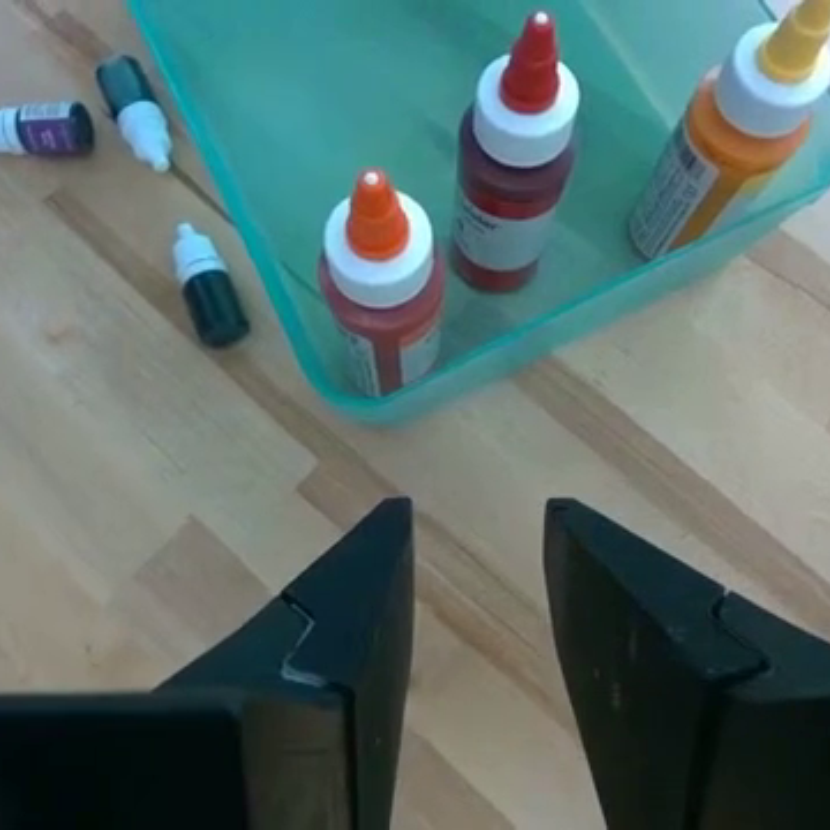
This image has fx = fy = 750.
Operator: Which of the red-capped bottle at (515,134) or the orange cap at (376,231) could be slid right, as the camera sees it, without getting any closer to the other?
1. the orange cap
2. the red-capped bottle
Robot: 2
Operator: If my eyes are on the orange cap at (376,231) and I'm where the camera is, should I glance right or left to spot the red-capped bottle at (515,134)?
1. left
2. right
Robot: 2
